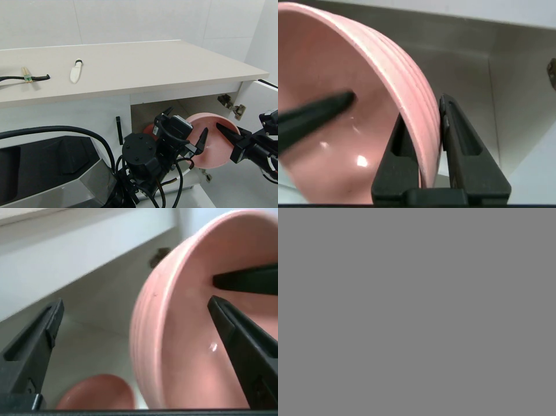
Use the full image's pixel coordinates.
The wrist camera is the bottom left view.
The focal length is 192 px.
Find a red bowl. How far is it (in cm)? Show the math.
Location: (98, 391)
Opposite edges: (67, 391), (133, 391)
Size in pixels = 133 - 67 = 66 px
Actual size ≈ 13.0 cm
Depth = focal length * actual size / size in pixels = 192 * 13.0 / 66 = 37.8 cm
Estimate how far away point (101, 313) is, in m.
0.545
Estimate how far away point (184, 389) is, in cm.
16.0
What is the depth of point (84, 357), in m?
0.526
